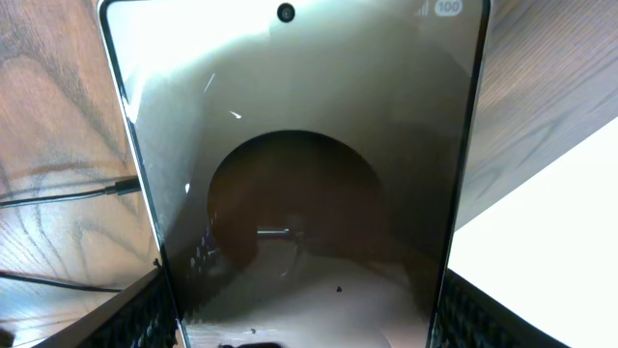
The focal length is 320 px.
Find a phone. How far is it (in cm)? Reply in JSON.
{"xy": [296, 101], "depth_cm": 7.5}
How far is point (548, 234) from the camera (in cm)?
45.8
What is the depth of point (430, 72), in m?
0.07
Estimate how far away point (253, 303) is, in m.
0.10
